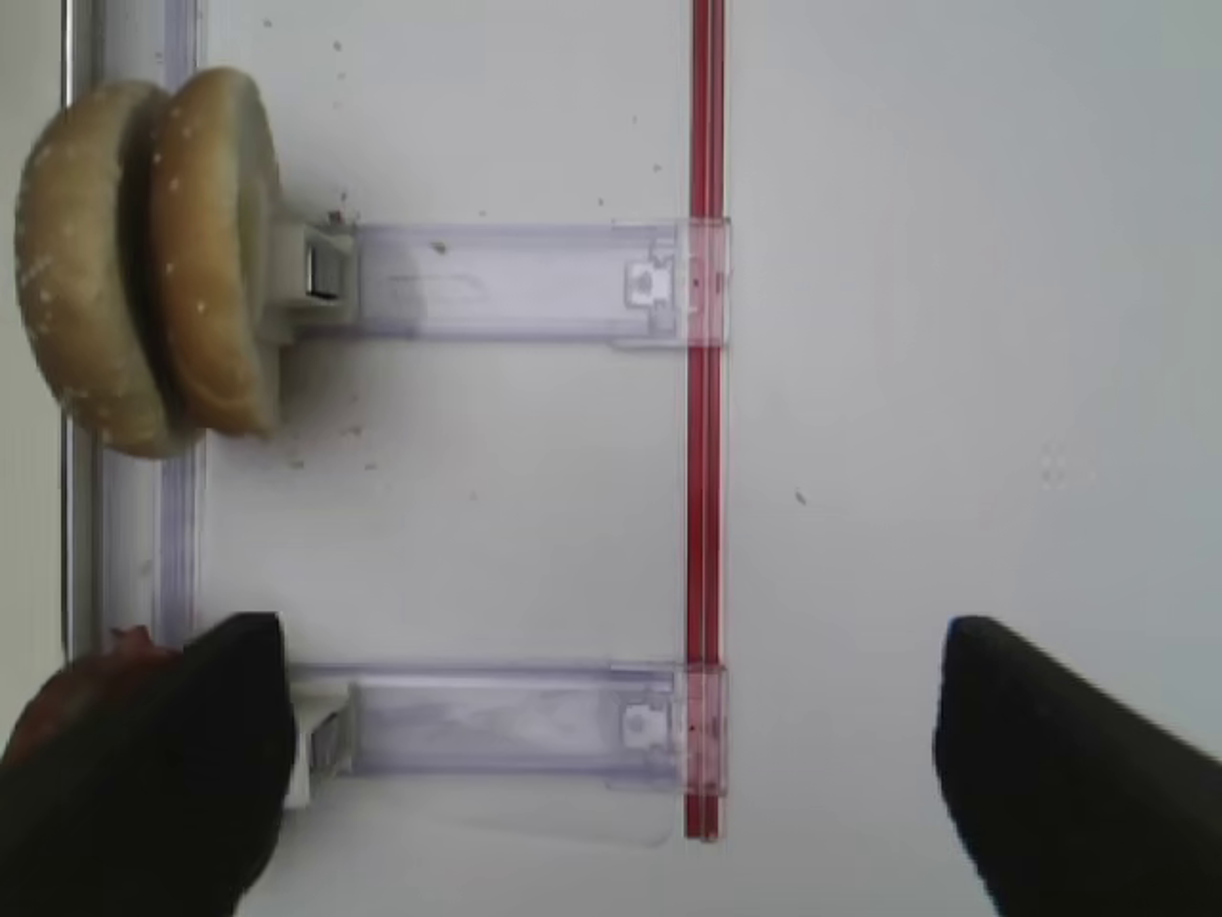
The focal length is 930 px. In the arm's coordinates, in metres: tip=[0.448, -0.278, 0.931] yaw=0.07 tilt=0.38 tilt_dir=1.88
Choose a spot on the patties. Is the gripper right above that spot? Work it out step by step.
Patties: at (75, 690)
Spot straight below the gripper: (661, 532)
Error right in the image ≈ -0.145 m
Error up in the image ≈ -0.034 m
Image right, in the arm's axes = (cos(yaw), sin(yaw)) = (cos(0.07), sin(0.07)) = (0.998, 0.070)
Image up, in the arm's axes = (-sin(yaw), cos(yaw)) = (-0.070, 0.998)
Move = error right × image right + error up × image up = -0.145 × (0.998, 0.070) + (-0.034) × (-0.070, 0.998) = (-0.142, -0.044) m
Target = tip + move = (0.448, -0.278) + (-0.142, -0.044) = (0.306, -0.322) m
Distance to move = √((-0.142)² + (-0.044)²) = 0.149 m
Lined up (within 0.02 m)? 0.149 ≥ 0.02, so no
